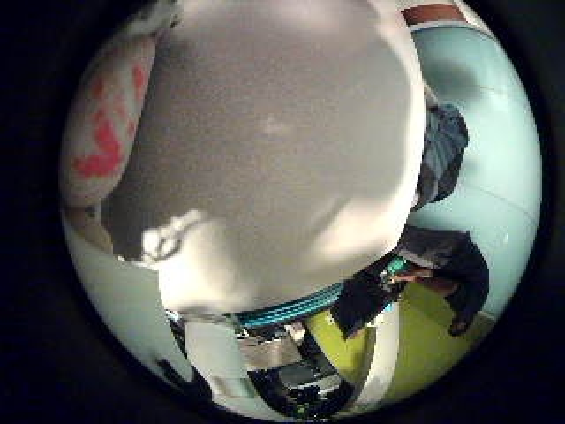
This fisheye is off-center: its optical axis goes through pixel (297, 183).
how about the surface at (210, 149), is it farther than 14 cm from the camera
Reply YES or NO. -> NO
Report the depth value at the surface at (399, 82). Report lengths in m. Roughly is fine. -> 0.11 m
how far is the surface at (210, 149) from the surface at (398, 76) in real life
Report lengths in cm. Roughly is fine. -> 21 cm
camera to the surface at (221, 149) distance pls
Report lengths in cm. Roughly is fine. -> 7 cm
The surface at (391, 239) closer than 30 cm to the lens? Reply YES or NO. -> YES
